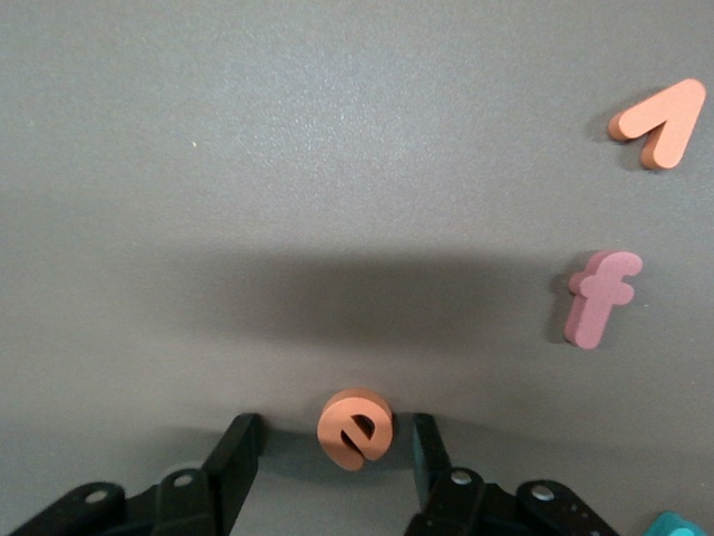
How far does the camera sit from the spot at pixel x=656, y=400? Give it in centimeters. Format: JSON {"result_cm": 14.7}
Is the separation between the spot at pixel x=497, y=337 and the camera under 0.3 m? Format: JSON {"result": true}
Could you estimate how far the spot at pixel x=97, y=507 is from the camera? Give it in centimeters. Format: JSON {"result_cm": 10.1}
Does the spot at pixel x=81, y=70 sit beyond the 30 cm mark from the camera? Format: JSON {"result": false}
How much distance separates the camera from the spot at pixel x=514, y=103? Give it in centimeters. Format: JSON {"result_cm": 13.3}
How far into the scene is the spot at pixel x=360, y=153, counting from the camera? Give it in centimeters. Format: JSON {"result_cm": 13.6}
